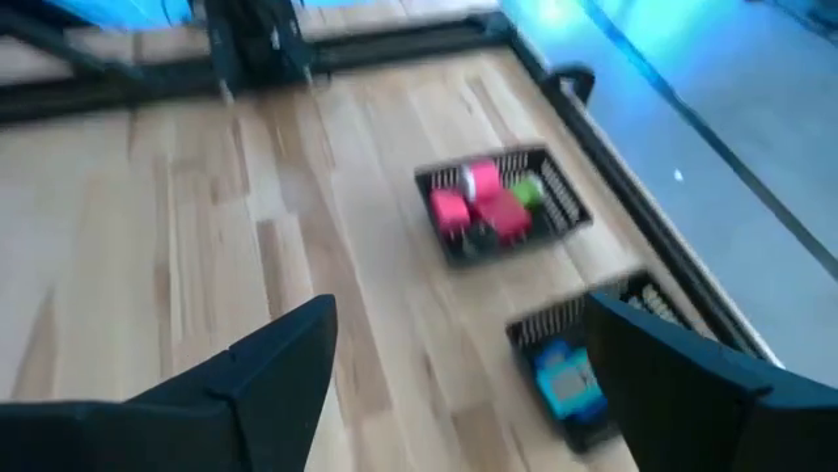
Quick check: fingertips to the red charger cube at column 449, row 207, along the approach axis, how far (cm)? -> 32.8 cm.
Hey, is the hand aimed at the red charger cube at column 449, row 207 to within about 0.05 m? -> No.
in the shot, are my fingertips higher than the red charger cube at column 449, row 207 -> No.
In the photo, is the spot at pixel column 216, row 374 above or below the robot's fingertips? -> Below.
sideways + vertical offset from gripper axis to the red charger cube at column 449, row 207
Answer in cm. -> Right 1.1 cm / down 6.9 cm.
